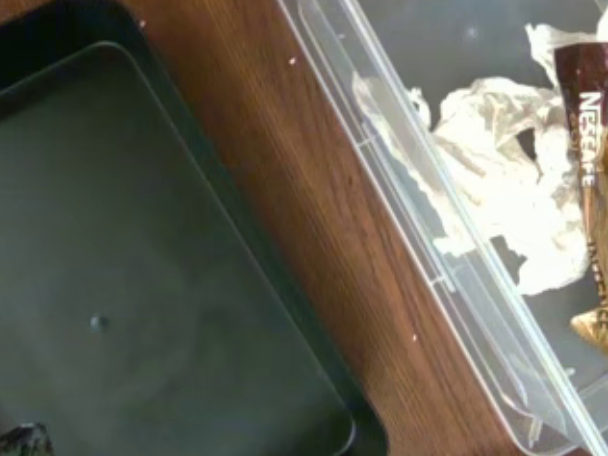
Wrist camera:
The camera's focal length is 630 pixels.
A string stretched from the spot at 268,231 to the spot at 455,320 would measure 11.4 cm.
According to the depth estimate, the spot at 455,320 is 34.2 cm from the camera.
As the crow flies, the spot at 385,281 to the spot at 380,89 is 11.4 cm.
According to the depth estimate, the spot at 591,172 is 31.5 cm from the camera.
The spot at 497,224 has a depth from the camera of 32.4 cm.
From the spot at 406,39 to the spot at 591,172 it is 12.5 cm.
